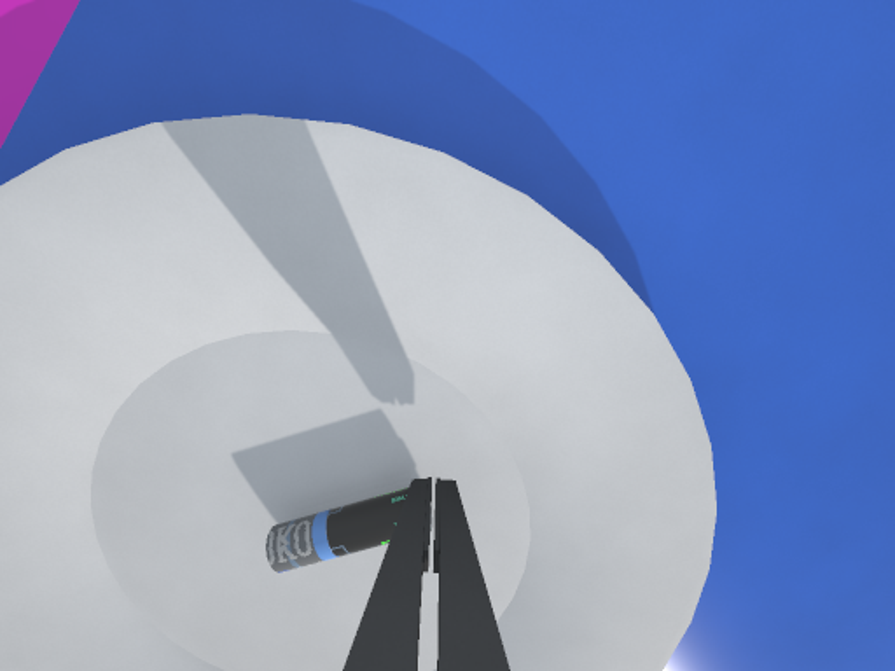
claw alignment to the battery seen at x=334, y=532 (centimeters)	left: 3 / down: 2
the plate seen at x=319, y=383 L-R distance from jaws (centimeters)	left: 3
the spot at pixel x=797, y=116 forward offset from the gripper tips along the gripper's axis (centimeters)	2
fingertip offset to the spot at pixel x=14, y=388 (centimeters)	left: 12 / up: 3 / forward: 1
